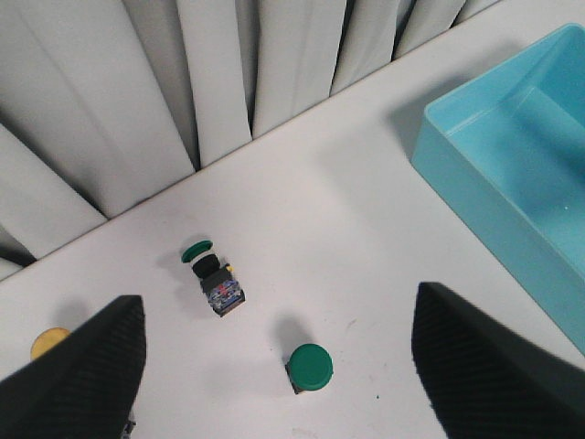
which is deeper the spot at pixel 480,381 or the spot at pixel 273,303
Out of the spot at pixel 480,381 and the spot at pixel 273,303, the one further from the camera is the spot at pixel 273,303.
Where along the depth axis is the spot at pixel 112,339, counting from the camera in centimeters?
As far as I can tell, the spot at pixel 112,339 is 9.0 cm from the camera.
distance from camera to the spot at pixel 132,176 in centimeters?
Relative to the camera, the spot at pixel 132,176 sits at a depth of 48.1 cm.
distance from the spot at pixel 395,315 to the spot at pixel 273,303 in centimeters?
The Euclidean distance from the spot at pixel 395,315 to the spot at pixel 273,303 measures 13.3 cm.
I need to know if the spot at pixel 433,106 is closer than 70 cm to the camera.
yes
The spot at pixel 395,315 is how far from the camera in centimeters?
The camera is separated from the spot at pixel 395,315 by 48.7 cm.
